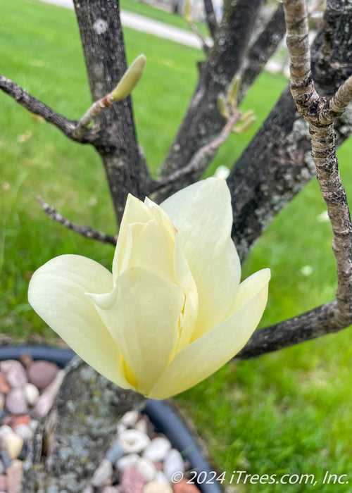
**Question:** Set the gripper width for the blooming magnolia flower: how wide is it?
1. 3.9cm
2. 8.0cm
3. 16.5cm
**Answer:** 2

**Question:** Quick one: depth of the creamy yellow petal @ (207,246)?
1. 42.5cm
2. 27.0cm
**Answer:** 2

